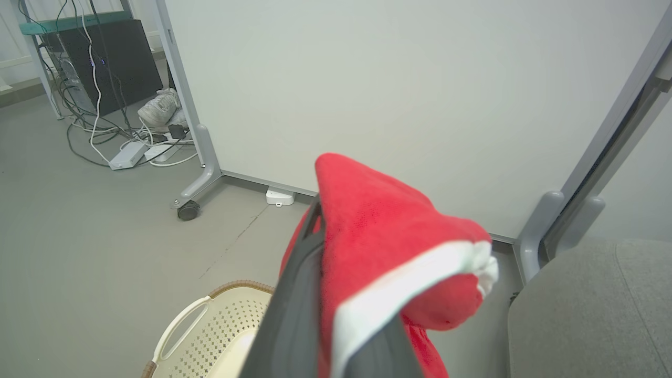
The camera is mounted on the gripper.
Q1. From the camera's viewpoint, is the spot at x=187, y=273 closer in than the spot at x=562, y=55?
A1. No

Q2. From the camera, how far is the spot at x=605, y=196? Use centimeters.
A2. Close to 50 centimetres.

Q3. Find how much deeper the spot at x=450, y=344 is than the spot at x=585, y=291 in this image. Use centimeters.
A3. 23 centimetres, approximately.

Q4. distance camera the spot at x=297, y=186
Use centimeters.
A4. Depth: 79 centimetres.

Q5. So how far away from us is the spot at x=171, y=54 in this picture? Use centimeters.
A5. About 66 centimetres.

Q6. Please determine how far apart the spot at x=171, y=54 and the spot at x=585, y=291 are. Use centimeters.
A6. It's about 94 centimetres.

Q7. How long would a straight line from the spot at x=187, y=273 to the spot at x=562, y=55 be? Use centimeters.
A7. That's roughly 90 centimetres.

